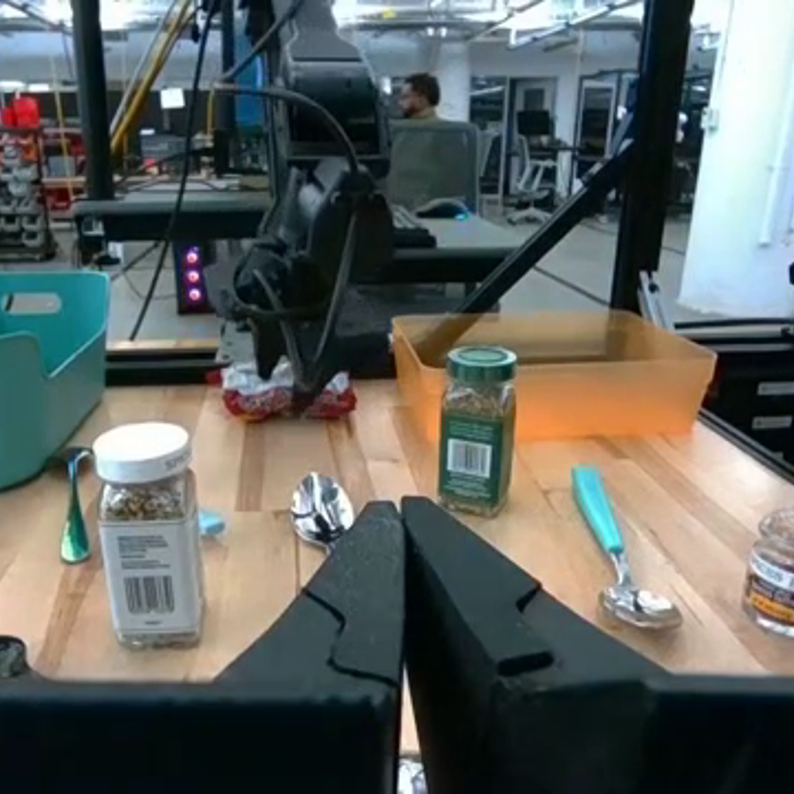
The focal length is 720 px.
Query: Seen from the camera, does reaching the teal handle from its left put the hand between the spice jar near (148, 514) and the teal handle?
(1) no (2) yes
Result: (2) yes
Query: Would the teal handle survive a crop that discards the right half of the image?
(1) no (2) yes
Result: (1) no
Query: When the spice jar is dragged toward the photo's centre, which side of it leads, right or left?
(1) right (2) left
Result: (1) right
